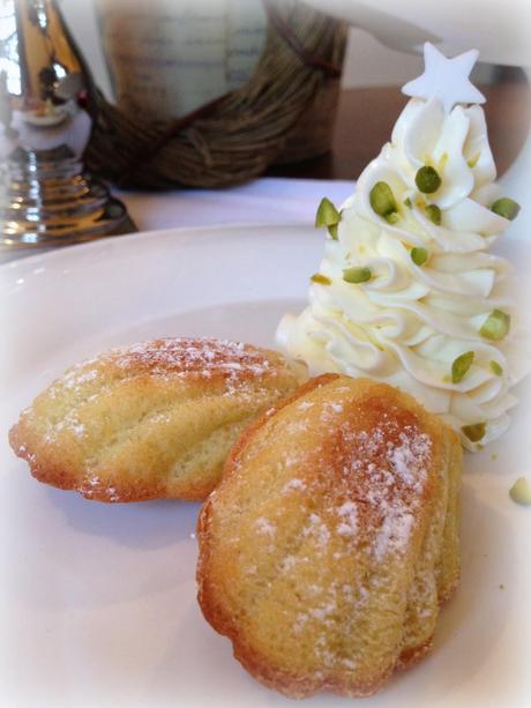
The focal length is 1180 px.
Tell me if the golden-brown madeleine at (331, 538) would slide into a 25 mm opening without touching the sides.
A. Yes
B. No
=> B
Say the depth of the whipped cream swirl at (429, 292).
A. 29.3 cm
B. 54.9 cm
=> A
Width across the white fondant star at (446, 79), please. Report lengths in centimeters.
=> 1.8 cm
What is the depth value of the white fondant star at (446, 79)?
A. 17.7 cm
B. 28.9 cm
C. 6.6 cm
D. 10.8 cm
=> B
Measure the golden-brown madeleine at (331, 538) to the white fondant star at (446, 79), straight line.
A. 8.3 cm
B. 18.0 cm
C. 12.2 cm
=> C
